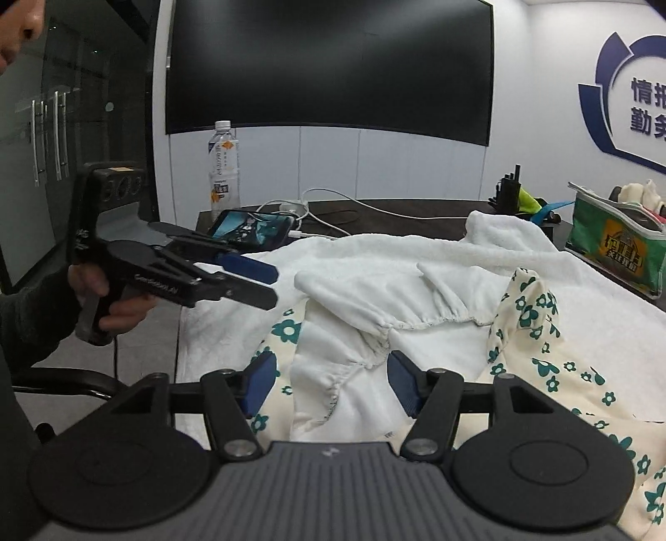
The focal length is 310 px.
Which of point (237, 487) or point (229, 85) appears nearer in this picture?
point (237, 487)

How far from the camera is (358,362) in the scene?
0.753 feet

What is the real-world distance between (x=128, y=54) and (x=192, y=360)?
2.221m

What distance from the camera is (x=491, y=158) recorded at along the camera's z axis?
2.314 meters

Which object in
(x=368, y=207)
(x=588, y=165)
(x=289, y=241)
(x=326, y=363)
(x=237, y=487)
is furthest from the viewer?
(x=588, y=165)

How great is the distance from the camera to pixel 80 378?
0.348 meters

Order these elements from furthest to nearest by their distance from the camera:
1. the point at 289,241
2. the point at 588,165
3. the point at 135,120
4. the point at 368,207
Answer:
the point at 588,165, the point at 135,120, the point at 368,207, the point at 289,241

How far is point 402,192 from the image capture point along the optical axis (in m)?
2.200

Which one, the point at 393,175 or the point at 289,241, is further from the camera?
the point at 393,175

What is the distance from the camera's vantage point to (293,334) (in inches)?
10.38

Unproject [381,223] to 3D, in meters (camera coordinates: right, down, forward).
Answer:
(0.101, -0.125, 0.634)

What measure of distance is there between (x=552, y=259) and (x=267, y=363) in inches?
19.33

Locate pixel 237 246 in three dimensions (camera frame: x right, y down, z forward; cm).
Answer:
(-15.4, -5.9, 47.8)

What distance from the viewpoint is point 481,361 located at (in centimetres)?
26.0

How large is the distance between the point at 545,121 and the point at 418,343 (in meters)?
2.903

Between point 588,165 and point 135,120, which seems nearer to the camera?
point 135,120

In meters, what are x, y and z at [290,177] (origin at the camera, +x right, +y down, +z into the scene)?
(-0.273, -0.680, 1.899)

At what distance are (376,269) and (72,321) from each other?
0.377 metres

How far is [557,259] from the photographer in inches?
16.32

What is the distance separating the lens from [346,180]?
202.9 centimetres

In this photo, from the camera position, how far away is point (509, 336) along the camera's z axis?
0.245m

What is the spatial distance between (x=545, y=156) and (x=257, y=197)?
2.452 m

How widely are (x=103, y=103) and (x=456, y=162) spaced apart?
2.664 meters
